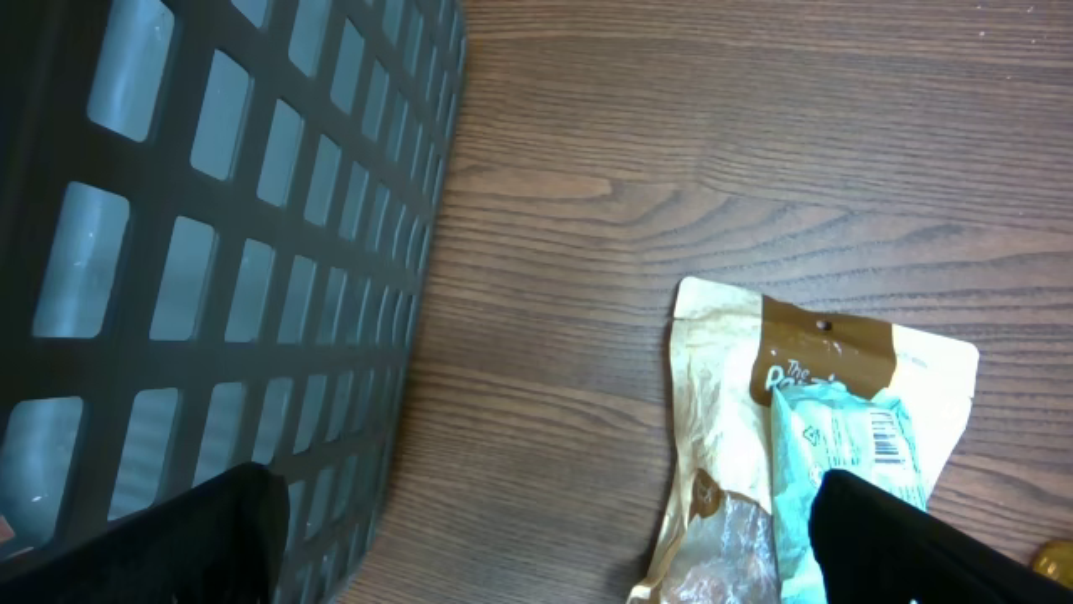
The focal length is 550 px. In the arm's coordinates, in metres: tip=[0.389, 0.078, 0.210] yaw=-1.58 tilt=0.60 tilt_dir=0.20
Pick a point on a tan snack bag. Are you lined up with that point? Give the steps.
Tan snack bag: at (755, 344)
Spot straight below the gripper: (589, 411)
Offset right in the picture ≈ 0.085 m
Offset up in the picture ≈ 0.037 m
Picture right, in the arm's axes = (cos(yaw), sin(yaw)) = (cos(-1.58), sin(-1.58)) = (-0.009, -1.000)
Picture up, in the arm's axes = (-sin(yaw), cos(yaw)) = (1.000, -0.009)
Move = offset right × picture right + offset up × picture up = 0.085 × (-0.009, -1.000) + 0.037 × (1.000, -0.009) = (0.036, -0.085) m
Goal = tip + move = (0.389, 0.078) + (0.036, -0.085) = (0.425, -0.007) m
Length of the move = √(0.036² + (-0.085)²) = 0.092 m
Lined up (within 0.02 m)? 0.092 ≥ 0.02, so no
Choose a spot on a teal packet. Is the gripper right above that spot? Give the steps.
Teal packet: at (840, 430)
Spot straight below the gripper: (589, 411)
Offset right in the picture ≈ 0.116 m
Offset up in the picture ≈ -0.004 m
Picture right, in the arm's axes = (cos(yaw), sin(yaw)) = (cos(-1.58), sin(-1.58)) = (-0.009, -1.000)
Picture up, in the arm's axes = (-sin(yaw), cos(yaw)) = (1.000, -0.009)
Move = offset right × picture right + offset up × picture up = 0.116 × (-0.009, -1.000) + (-0.004) × (1.000, -0.009) = (-0.005, -0.116) m
Goal = tip + move = (0.389, 0.078) + (-0.005, -0.116) = (0.384, -0.038) m
Length of the move = √((-0.005)² + (-0.116)²) = 0.116 m
Lined up (within 0.02 m)? 0.116 ≥ 0.02, so no
